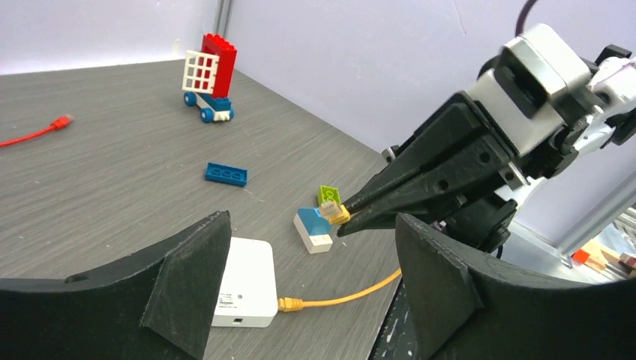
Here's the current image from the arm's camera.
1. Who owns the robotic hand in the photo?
The photo can't tell.
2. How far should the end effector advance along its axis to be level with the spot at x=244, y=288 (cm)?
5.3cm
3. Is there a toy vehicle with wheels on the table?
Yes, there is.
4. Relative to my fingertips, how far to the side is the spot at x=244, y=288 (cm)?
7.6cm to the left
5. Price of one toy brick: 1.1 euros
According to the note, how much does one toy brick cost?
1.1 euros
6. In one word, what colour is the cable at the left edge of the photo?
Red
